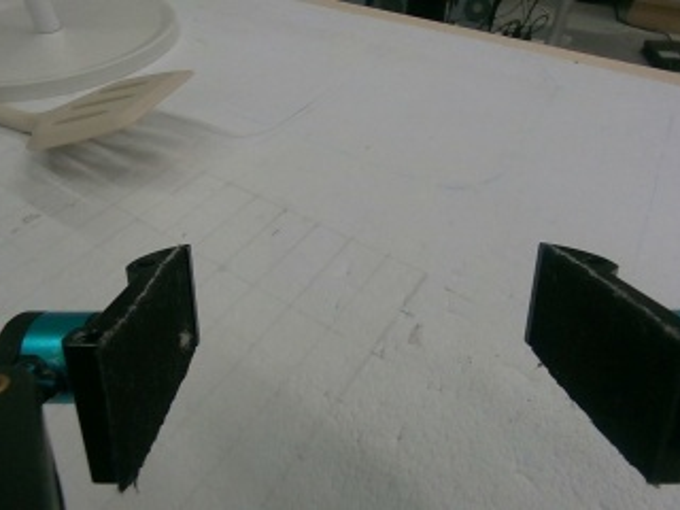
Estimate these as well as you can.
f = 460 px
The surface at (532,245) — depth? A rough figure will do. Estimated at 8 inches.
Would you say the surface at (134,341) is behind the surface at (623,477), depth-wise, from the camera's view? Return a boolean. false
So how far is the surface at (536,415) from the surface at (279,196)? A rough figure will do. My estimate is 6 inches.
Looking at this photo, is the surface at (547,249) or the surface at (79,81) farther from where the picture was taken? the surface at (79,81)
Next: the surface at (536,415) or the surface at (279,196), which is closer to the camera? The surface at (536,415) sits closer.
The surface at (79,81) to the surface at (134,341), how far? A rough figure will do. Approximately 13 inches.
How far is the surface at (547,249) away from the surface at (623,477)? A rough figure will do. I'd say 4 inches.
